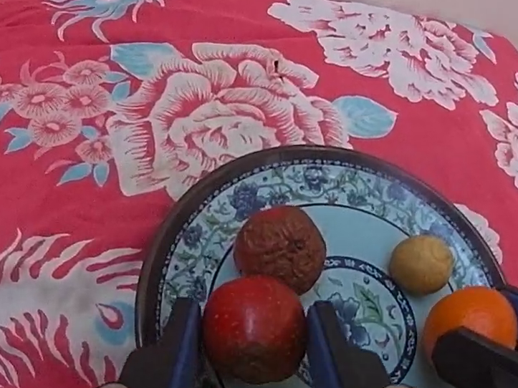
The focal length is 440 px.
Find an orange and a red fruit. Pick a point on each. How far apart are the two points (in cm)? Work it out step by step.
Orange: pixel (481, 309), depth ≈ 12.7 cm
Red fruit: pixel (253, 318), depth ≈ 11.2 cm
Difference in the image plane ≈ 7.5 cm
Depth difference = 12.7 - 11.2 = 1.5 cm
Straight-line distance = √(difference in the image plane² + depth difference²) = √(7.5² + 1.5²) = 7.6 cm
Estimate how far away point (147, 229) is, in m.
0.156
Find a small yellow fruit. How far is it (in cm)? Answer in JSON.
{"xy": [420, 264], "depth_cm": 15.2}
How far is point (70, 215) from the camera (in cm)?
15.2
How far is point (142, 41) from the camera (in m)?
0.216
